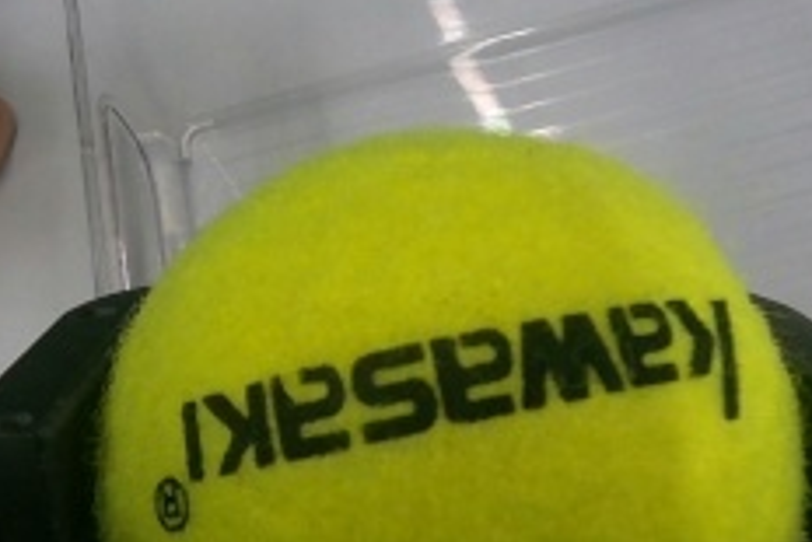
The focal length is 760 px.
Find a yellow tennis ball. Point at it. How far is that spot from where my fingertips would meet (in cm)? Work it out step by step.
Where the fingertips would meet: at (426, 397), depth ≈ 11.2 cm
Yellow tennis ball: at (453, 484), depth ≈ 5.8 cm
Forward = object depth − fingertip depth = 5.8 − 11.2 = -5.4 cm
Right of the fingertips ≈ -0.2 cm
Down from the fingertips ≈ 0.4 cm
Distance = √(forward² + right² + down²) = √((-5.4)² + (-0.2)² + 0.4²) = 5.4 cm
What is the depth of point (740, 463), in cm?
6.1
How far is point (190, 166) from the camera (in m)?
0.253
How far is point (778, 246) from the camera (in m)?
0.220
